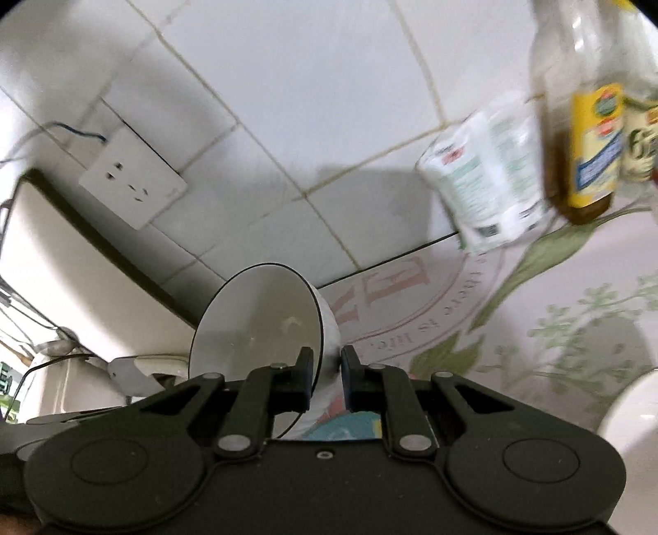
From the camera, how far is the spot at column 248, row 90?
18.9 cm
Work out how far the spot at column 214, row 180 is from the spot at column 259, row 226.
6.9 cm
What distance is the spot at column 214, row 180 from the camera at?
25.1 cm
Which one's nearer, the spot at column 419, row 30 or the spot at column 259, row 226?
The spot at column 419, row 30
